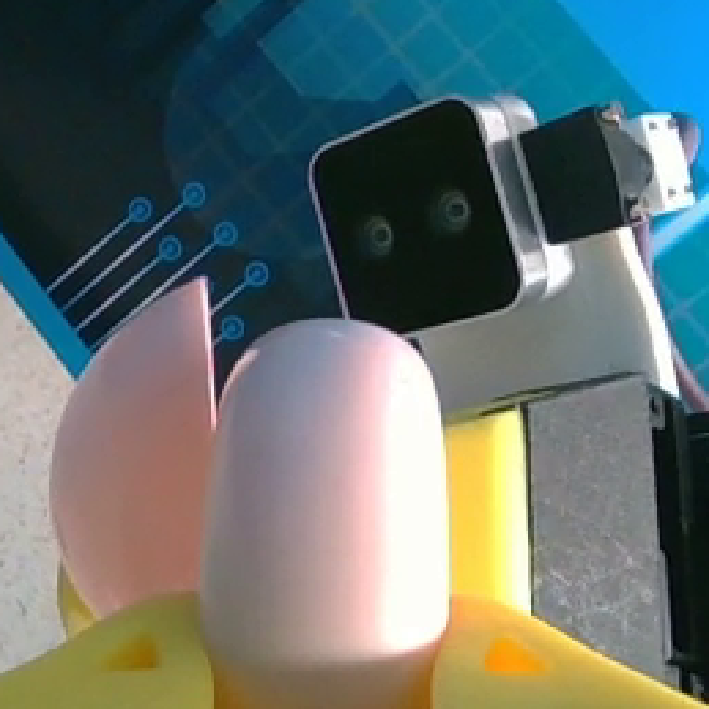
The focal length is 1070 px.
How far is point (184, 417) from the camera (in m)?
0.11
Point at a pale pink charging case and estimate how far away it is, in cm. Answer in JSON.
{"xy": [324, 537], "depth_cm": 7.9}
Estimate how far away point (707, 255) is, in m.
0.69
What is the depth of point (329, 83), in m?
0.74
